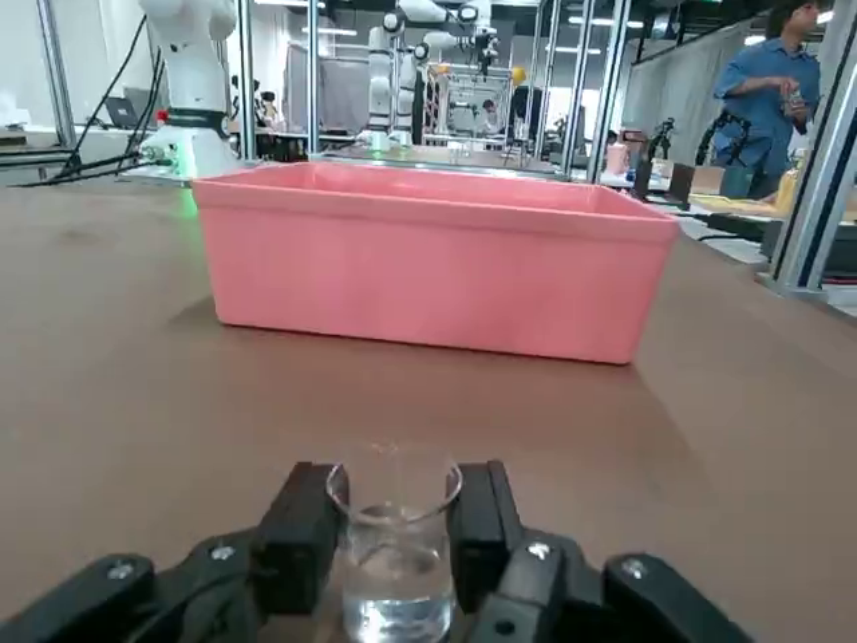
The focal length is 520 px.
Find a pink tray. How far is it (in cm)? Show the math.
Position in the image: (528, 267)
Opposite edges: (203, 234), (657, 279)
Apparent span = √((657 - 203)² + (279 - 234)²) = 456 px
Real span ≈ 29.9 cm
Distance from the camera = focal length × real span / apparent span = 520 × 29.9 / 456 = 34.1 cm
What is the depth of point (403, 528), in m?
0.125
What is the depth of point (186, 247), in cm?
58.5
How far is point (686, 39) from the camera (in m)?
5.052
